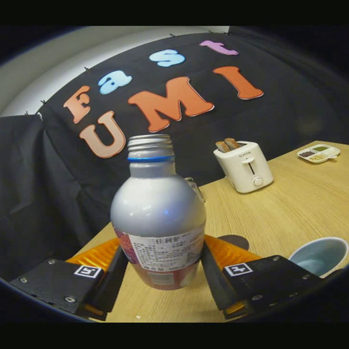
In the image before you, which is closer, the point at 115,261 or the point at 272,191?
the point at 115,261

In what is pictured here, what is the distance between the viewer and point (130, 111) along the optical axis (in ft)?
2.55

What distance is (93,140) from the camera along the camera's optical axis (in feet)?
2.88

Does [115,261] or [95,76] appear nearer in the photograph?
[115,261]

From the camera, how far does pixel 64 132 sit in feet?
2.90

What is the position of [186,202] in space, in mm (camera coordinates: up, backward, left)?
(-19, -95, -7)

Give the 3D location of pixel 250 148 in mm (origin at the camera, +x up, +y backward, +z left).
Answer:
(83, -410, -216)

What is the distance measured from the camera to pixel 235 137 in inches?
28.63

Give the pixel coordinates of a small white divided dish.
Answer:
(318,153)

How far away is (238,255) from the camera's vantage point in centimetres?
9.7

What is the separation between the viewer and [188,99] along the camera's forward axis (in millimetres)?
703

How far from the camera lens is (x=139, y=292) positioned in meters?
0.25

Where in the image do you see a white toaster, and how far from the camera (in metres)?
[245, 167], 0.430 metres

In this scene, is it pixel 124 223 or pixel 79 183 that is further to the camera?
pixel 79 183

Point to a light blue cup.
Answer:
[318, 253]

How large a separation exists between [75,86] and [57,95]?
203 millimetres

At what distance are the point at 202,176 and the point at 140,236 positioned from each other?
2.498ft

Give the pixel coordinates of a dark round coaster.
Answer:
(235, 241)

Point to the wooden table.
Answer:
(304, 203)

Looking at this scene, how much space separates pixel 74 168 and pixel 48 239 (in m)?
0.59

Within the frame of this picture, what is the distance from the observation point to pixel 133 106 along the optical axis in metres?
0.76

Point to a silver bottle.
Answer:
[157,213]

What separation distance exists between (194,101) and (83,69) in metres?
0.86
